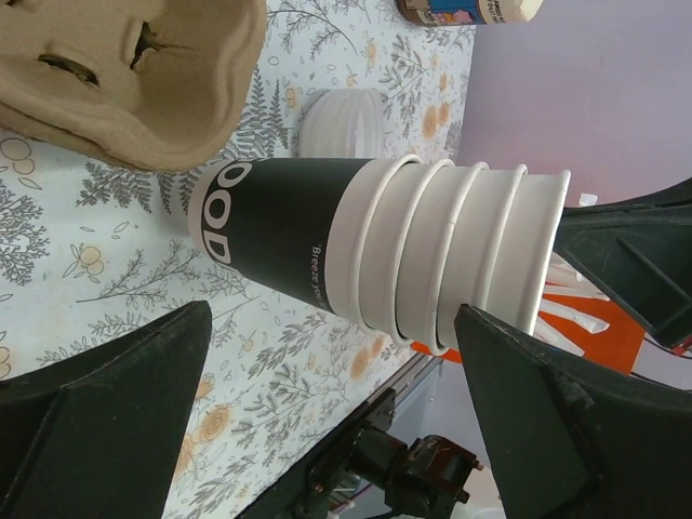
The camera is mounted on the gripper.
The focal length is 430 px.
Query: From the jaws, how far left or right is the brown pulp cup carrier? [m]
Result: Estimate: 0.088 meters left.
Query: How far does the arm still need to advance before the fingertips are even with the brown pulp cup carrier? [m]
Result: 0.094 meters forward.
